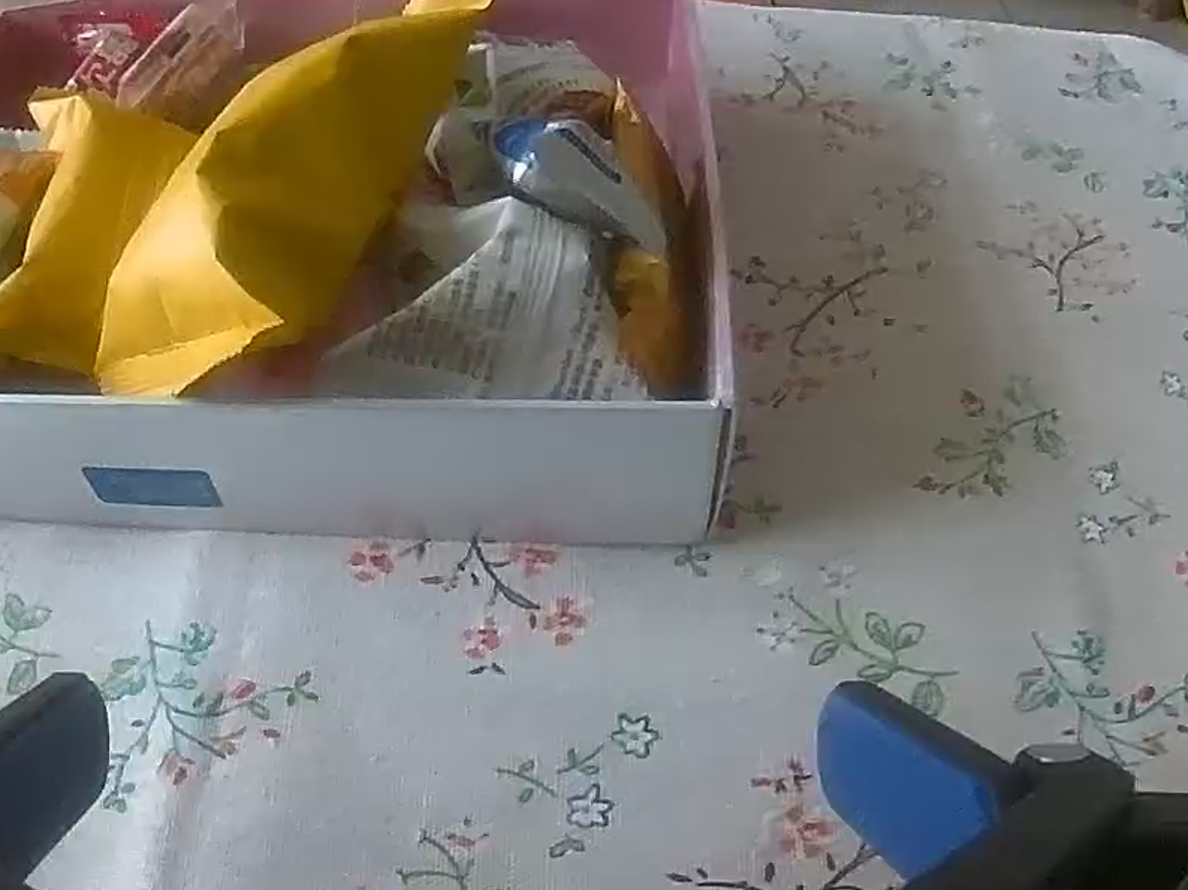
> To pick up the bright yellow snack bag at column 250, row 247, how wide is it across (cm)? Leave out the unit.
4.3
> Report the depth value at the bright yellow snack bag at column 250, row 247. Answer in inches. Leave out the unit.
8.4
